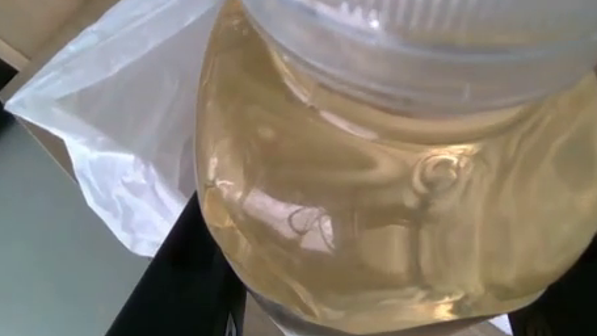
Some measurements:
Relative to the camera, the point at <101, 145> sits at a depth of 32.9 cm.
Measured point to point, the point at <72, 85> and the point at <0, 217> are 153.0 cm apart.
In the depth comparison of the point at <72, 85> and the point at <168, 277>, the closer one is the point at <168, 277>.
